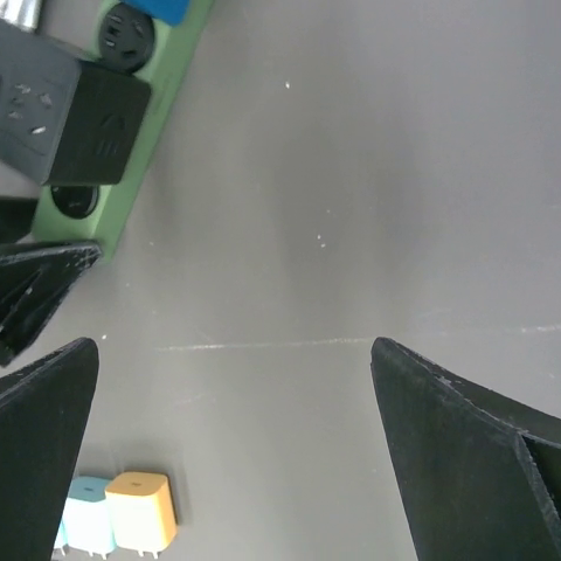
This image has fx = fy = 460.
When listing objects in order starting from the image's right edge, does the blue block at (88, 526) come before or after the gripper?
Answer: After.
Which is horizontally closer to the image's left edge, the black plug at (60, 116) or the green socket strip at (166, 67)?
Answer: The black plug.
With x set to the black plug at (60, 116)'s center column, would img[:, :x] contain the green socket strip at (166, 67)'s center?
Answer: No.
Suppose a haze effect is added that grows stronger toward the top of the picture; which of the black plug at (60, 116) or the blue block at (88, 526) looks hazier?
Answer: The black plug.
